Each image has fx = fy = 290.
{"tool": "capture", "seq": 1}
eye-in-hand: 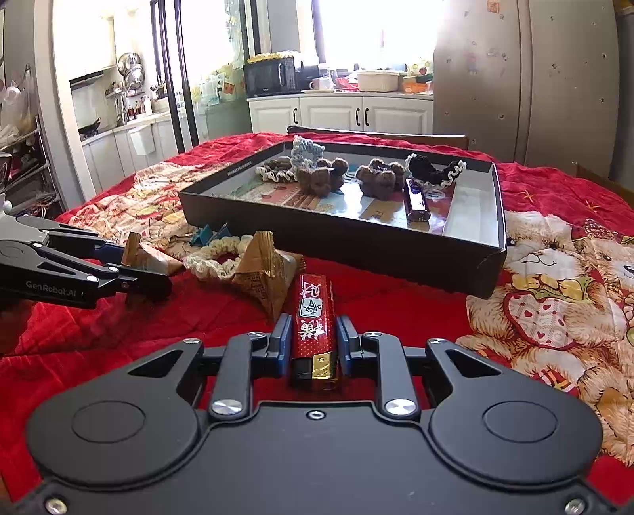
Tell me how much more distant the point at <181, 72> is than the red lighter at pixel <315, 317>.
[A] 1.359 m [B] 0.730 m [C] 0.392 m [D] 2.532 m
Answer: [A]
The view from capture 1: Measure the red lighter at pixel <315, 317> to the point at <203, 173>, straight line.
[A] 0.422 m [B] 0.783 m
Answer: [A]
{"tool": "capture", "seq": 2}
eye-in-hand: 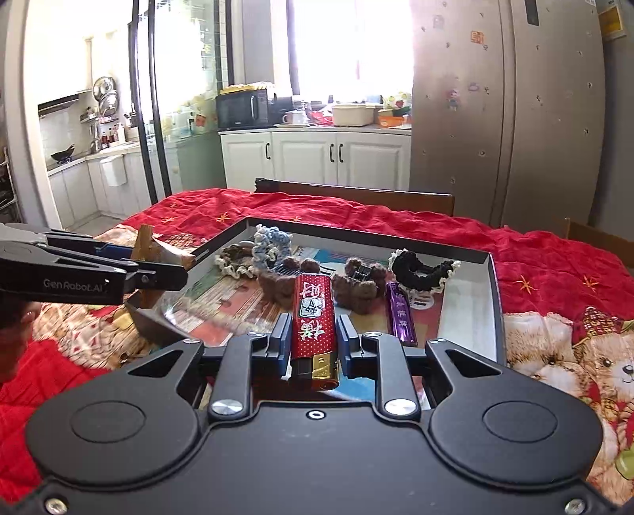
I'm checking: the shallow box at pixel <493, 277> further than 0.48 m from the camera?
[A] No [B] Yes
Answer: [A]
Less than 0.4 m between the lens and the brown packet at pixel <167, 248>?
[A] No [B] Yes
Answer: [B]
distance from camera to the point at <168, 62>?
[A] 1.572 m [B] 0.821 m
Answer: [A]
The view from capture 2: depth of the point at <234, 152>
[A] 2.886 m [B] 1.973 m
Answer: [B]
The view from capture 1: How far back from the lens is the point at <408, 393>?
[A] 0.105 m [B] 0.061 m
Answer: [B]
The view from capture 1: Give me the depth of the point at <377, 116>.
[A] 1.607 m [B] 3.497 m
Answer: [A]
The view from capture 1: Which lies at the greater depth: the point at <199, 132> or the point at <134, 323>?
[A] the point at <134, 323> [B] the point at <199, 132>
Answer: [B]
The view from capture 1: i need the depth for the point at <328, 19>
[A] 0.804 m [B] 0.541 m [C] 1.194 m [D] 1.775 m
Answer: [D]
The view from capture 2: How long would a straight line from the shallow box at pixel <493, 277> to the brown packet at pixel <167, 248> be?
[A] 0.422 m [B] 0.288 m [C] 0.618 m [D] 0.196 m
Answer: [B]
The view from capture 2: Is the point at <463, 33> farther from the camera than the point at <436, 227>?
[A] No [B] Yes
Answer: [B]
